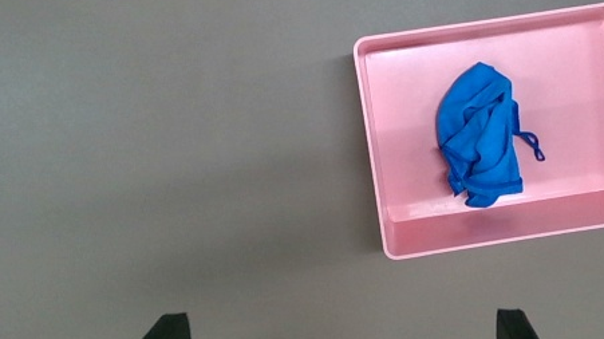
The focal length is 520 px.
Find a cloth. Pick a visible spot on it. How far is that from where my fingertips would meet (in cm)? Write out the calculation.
Where the fingertips would meet: pixel (344, 320), depth ≈ 16.4 cm
Cloth: pixel (477, 113), depth ≈ 60.3 cm
Ahead = object depth − fingertip depth = 60.3 − 16.4 = 43.9 cm
Right of the fingertips ≈ 12.6 cm
Down from the fingertips ≈ -8.2 cm
Straight-line distance = √(ahead² + right² + down²) = √(43.9² + 12.6² + (-8.2)²) = 46.4 cm
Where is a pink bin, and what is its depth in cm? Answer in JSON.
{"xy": [581, 66], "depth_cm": 63.4}
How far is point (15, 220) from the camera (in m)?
0.642
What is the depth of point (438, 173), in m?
0.651
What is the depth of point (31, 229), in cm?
64.4
